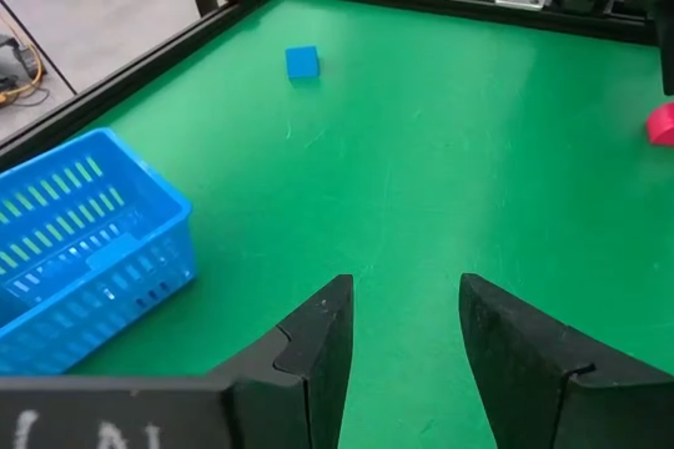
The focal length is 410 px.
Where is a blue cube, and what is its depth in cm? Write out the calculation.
Pixel: (301, 61)
Endpoints: (301, 46), (303, 77)
Size in the image = √((303 − 301)² + (77 − 46)²) = 31 px
True size ≈ 2.8 cm
Depth = focal length × true size / size in the image = 410 × 2.8 / 31 = 37.0 cm
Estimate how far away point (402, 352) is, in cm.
20.7
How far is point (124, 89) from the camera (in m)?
0.380
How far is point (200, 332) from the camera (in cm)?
22.1
